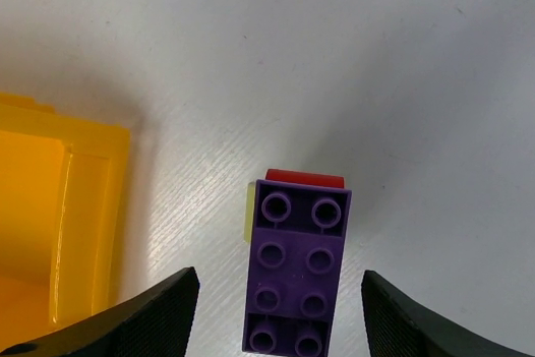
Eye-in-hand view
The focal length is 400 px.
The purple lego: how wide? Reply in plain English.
Side to side, the width of the purple lego is about 3.0 centimetres.
